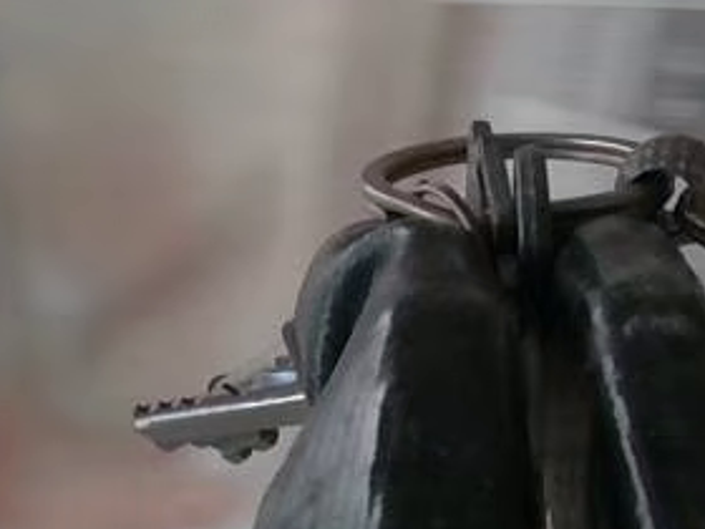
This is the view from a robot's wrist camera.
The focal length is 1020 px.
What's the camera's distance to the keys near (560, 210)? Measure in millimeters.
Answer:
91
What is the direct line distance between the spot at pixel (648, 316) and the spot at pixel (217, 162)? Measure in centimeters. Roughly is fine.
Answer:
21
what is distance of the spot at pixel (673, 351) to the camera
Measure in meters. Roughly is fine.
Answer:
0.06
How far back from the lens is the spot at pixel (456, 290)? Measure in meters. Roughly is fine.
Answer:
0.07
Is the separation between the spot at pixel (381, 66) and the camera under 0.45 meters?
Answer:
yes
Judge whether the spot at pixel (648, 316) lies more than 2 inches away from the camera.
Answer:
yes
